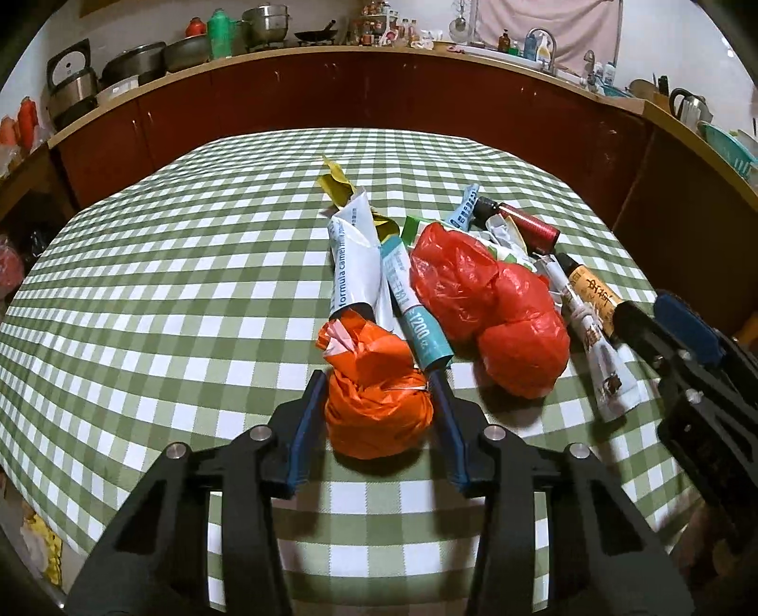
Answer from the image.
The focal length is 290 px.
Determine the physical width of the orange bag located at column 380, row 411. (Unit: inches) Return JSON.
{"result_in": 1.4}
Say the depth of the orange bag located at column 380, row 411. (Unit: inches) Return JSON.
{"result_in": 3.6}
